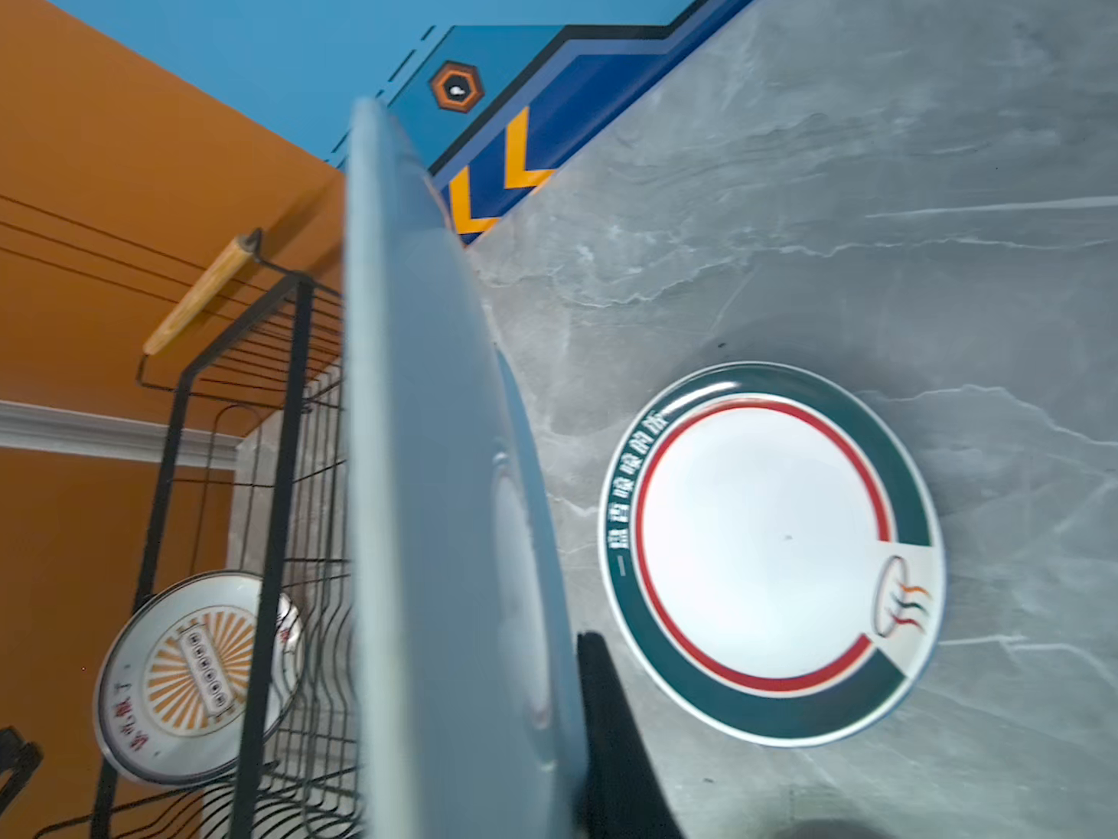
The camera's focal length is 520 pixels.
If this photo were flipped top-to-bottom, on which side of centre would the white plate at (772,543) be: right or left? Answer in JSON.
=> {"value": "right"}
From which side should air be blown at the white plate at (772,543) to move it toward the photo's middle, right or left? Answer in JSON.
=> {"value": "right"}
